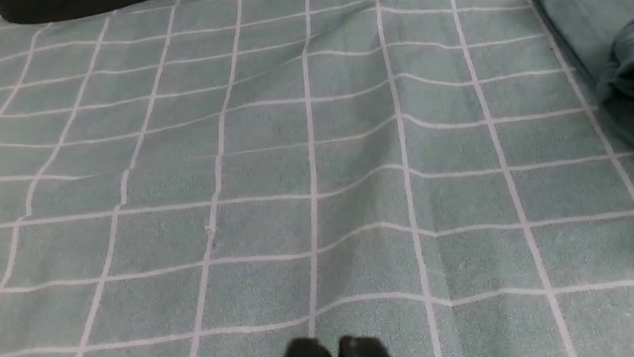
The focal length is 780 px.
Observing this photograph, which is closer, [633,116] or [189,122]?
[633,116]

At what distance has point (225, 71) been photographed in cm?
47.4

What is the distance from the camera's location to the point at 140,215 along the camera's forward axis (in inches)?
14.57

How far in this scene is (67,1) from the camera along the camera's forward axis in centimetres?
57.1

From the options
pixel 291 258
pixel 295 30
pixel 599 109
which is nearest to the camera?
pixel 291 258

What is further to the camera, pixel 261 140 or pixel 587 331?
pixel 261 140

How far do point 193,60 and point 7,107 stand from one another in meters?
0.116

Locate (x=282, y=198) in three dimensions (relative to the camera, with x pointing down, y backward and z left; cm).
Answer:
(1.0, -36.5, 1.6)

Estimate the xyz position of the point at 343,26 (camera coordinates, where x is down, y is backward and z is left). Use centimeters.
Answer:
(-9.4, -48.4, -1.6)

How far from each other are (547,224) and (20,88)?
0.339 meters

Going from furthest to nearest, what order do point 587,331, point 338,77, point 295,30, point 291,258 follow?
point 295,30
point 338,77
point 291,258
point 587,331

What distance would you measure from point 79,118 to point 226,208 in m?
0.139

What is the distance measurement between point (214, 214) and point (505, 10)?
0.764 ft

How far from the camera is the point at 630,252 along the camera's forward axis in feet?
1.000

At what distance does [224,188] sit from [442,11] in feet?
0.630

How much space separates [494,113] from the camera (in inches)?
15.56

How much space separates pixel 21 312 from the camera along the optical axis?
1.081 feet

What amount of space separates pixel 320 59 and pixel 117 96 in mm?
123

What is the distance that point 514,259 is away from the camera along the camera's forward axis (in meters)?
0.310

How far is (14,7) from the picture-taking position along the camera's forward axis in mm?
579

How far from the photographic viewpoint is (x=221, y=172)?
0.388m

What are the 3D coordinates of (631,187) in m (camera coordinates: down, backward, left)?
(0.004, -0.334, -0.135)

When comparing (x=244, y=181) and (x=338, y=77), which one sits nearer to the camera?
(x=244, y=181)
